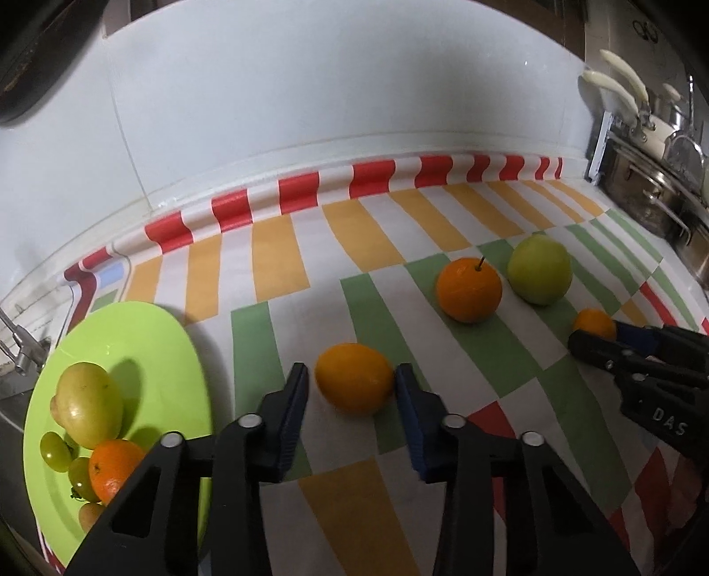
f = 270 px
Prompt: Let me know the depth of the point at 529,113. Measure in centimeters.
Response: around 25.6cm

Prompt: How much depth separates the point at 378,392 from the point at 155,274? Measure in centimeters.
Response: around 9.9cm

Prompt: Okay, how far behind the point at 263,447 does the point at 356,516 sit? Measure in centimeters.
Response: around 2.2cm

Prompt: Find the depth of the point at 294,407. Measure in centimeters.
Response: around 9.0cm

Prompt: Distance, the point at 155,274 to the point at 263,447? Measure in centimeters.
Response: around 22.5cm

Prompt: how far away is the point at 353,427 from the camera in this shot
Measure in centimeters.
Response: around 12.1cm

